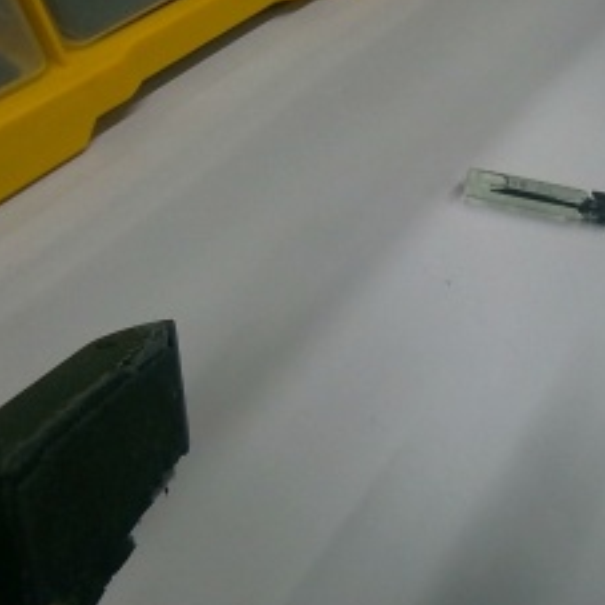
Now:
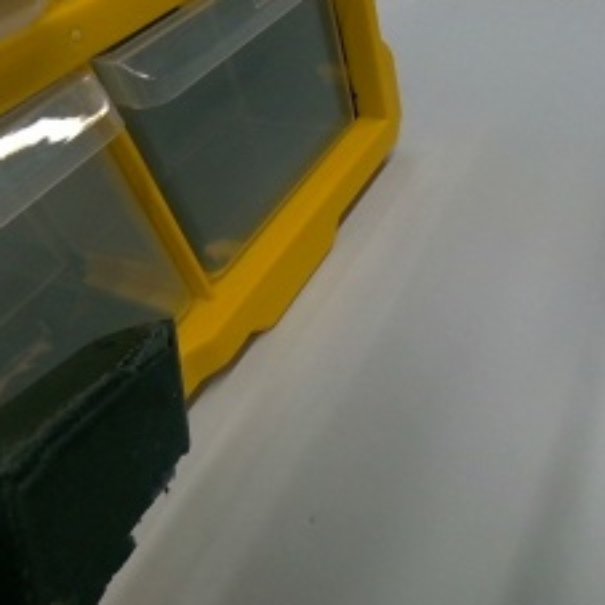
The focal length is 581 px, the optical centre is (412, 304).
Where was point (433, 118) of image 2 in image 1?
out of view
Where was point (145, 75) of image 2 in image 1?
out of view
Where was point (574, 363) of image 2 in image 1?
[551, 57]
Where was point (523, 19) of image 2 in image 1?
out of view
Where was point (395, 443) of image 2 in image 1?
[411, 70]
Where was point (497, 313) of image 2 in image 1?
[504, 20]
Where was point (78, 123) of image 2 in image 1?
out of view
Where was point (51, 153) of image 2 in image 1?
out of view
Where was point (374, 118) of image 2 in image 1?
out of view
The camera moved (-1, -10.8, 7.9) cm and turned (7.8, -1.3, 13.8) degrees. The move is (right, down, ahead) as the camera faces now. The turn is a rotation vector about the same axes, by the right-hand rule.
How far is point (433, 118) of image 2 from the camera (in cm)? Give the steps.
Same point in image 1: out of view, so can't triangulate
Depth ≈ 30.9 cm
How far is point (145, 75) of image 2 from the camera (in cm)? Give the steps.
Same point in image 1: out of view, so can't triangulate
Depth ≈ 14.6 cm
